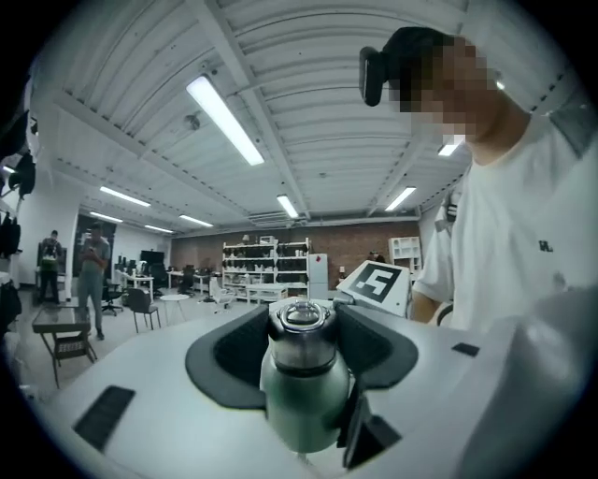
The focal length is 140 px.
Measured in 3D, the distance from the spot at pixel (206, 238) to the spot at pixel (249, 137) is 15 ft.
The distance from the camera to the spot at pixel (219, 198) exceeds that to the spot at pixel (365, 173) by 2 ft.
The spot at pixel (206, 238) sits 15 ft from the camera.
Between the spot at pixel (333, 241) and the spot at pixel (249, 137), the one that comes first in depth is the spot at pixel (249, 137).
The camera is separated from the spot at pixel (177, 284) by 14 ft.
